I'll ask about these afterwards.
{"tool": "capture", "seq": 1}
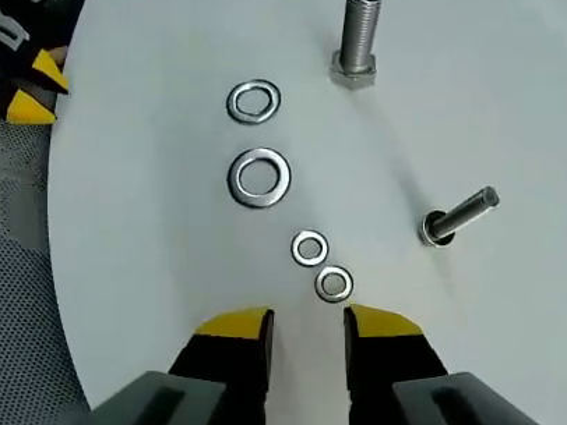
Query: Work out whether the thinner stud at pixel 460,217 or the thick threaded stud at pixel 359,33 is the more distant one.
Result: thick threaded stud
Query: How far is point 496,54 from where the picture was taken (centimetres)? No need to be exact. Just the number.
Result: 18
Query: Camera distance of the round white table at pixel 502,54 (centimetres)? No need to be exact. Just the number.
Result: 18
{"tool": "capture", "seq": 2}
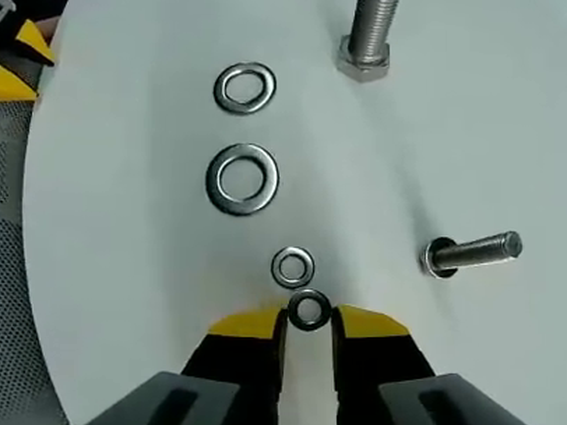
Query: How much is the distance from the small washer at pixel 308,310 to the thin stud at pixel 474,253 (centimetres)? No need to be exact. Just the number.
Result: 7
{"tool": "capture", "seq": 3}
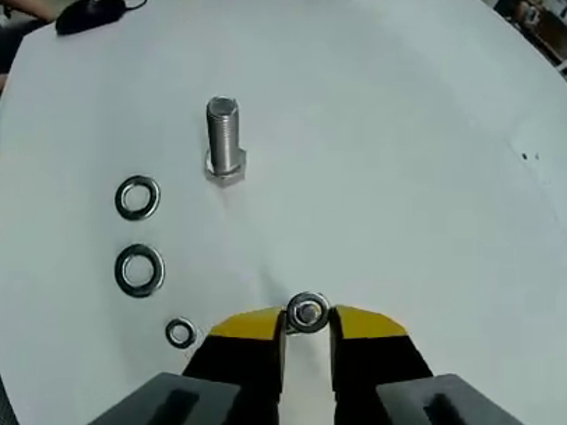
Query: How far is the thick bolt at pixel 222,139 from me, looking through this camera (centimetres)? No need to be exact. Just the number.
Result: 17
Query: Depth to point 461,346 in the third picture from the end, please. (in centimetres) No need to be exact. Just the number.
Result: 13
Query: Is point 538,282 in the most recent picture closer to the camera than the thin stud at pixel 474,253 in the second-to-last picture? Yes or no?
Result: No
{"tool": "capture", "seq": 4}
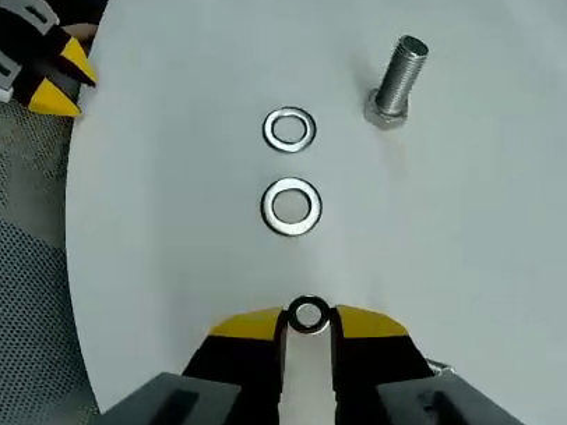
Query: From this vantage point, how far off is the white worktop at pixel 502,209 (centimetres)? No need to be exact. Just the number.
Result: 17
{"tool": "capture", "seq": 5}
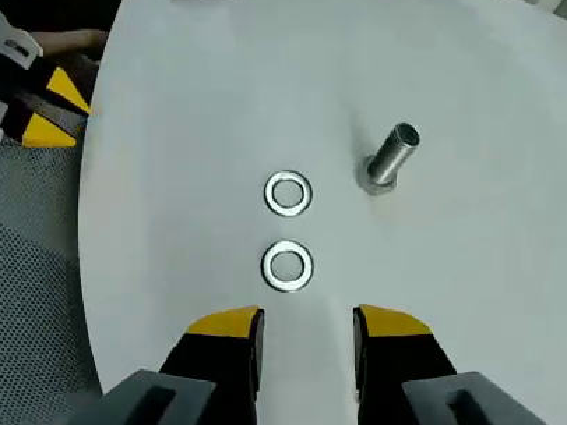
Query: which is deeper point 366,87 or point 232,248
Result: point 366,87
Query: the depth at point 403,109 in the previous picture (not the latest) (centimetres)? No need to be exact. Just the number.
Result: 18
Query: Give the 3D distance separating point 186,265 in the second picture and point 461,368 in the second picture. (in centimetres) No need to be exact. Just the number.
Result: 15
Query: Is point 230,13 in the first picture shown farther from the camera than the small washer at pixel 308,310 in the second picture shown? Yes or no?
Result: Yes
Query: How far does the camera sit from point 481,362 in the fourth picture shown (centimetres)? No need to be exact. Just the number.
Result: 14
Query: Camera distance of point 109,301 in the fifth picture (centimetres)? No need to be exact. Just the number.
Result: 19
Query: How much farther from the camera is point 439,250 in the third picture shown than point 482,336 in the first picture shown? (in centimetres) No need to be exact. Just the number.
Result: 8
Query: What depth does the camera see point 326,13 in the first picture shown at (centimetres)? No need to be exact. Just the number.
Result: 20
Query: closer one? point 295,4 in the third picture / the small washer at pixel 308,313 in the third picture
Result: small washer at pixel 308,313 in the third picture
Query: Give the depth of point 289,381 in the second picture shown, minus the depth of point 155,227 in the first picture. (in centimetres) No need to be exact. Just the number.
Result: -4
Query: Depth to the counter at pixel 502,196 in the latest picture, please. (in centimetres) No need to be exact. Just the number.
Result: 23
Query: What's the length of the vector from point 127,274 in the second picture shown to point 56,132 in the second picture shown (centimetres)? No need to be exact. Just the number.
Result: 12
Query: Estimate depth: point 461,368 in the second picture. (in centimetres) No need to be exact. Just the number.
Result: 12
